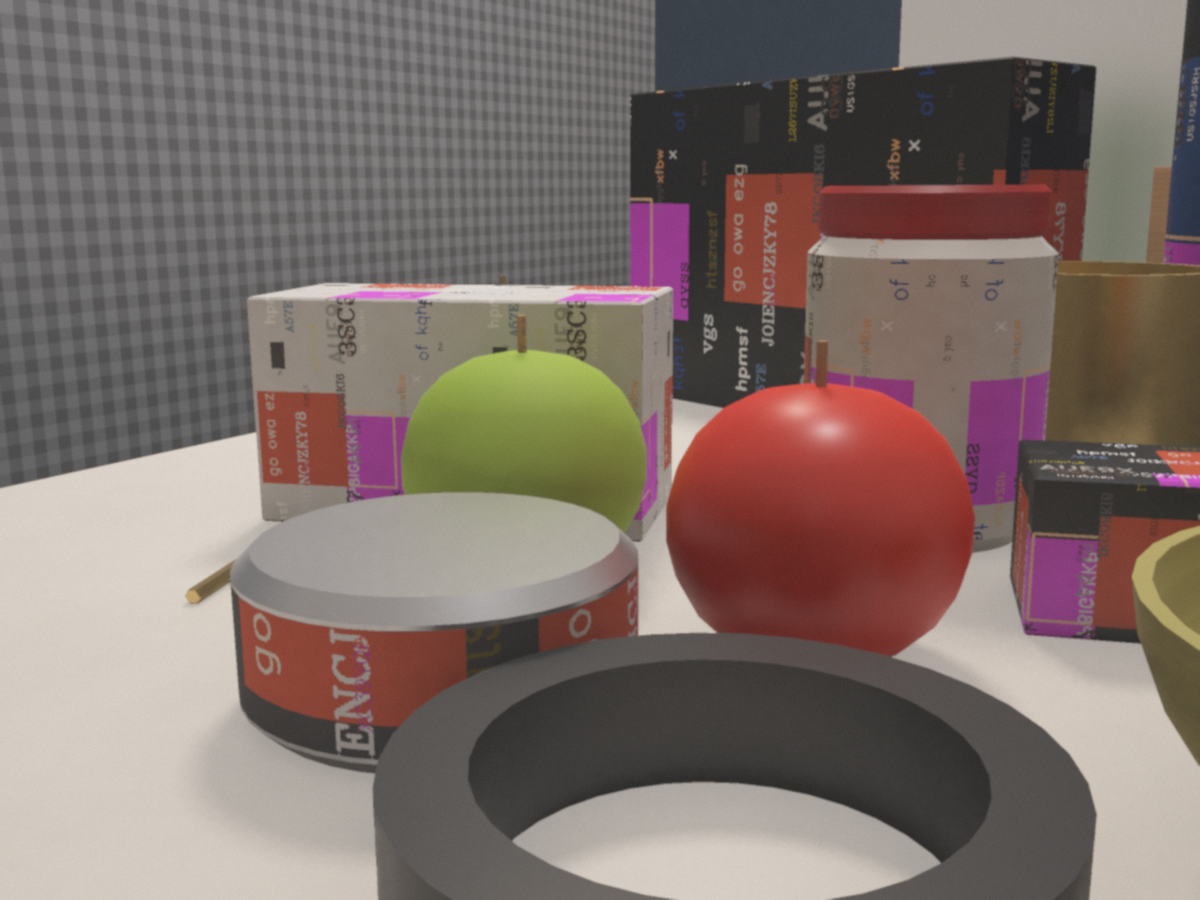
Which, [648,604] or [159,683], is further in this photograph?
[648,604]

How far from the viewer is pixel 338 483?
1.280 ft

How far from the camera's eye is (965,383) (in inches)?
13.42

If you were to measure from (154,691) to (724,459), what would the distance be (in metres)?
0.134

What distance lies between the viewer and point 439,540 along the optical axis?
25.3 centimetres

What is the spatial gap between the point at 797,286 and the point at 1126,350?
0.177m

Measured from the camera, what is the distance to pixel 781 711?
216 millimetres

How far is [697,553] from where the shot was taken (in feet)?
0.845

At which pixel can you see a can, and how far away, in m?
(413, 608), 0.216 m

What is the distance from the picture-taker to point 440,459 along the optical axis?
1.019 feet

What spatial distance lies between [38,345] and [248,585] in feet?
1.591

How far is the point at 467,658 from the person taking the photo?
21.7 centimetres

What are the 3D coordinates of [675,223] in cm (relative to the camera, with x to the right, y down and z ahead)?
(3.8, -11.3, 60.4)

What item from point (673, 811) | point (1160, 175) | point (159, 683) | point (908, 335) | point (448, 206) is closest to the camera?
point (673, 811)

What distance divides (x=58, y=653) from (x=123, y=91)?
482mm

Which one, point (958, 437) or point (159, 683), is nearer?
point (159, 683)

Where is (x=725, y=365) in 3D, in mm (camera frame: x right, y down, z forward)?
(61, -41, 591)

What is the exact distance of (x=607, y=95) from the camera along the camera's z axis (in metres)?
1.083
